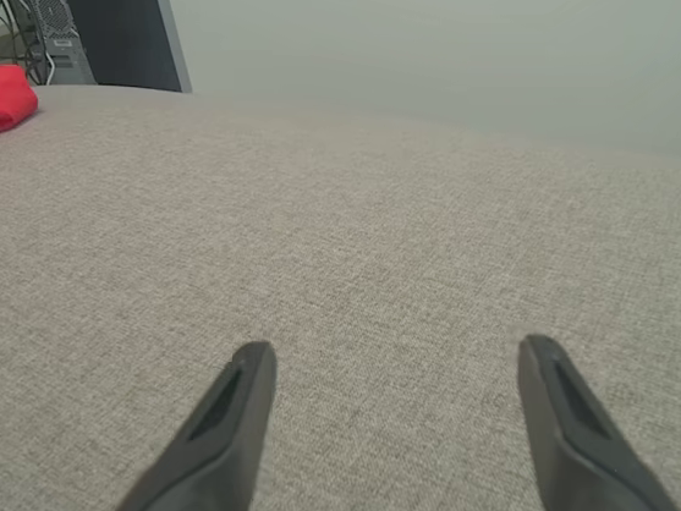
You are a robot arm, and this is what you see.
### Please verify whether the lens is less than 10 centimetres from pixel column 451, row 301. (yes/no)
no

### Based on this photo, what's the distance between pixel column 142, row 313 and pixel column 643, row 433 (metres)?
My estimate is 0.167 metres.

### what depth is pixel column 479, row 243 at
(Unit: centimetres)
Roughly 23.5 centimetres.

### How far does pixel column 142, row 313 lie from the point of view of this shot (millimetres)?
Roughly 221 millimetres.

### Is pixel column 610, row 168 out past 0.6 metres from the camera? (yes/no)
no

